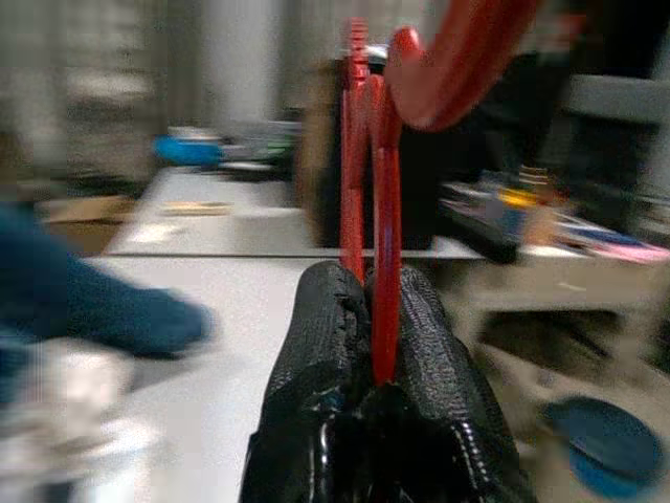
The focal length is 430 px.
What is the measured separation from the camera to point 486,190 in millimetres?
968

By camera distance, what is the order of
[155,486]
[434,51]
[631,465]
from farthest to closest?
[631,465] > [155,486] > [434,51]

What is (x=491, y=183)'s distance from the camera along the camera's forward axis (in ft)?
3.17

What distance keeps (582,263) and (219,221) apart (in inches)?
32.04

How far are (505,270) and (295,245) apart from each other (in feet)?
1.50

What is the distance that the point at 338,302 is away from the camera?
71mm

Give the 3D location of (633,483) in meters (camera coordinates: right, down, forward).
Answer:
(0.623, 0.483, 0.871)

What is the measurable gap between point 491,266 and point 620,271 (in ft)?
1.13

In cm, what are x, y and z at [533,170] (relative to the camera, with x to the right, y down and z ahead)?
(45.2, -18.1, 94.6)

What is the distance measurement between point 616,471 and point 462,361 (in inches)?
42.67

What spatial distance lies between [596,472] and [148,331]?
3.202ft

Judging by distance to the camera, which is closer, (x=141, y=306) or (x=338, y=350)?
(x=338, y=350)

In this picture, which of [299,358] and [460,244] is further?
[460,244]

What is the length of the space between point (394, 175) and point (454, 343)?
0.03m

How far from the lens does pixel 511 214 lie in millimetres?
922

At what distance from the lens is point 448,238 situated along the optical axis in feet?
3.11

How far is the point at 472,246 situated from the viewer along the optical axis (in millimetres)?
883

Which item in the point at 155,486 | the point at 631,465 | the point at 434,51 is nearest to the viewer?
the point at 434,51

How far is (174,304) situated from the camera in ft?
1.47

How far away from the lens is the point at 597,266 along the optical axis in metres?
0.95

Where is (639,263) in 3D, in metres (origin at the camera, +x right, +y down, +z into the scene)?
(0.720, 0.031, 0.983)

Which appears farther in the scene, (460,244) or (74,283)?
(460,244)

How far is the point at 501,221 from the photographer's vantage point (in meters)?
0.93
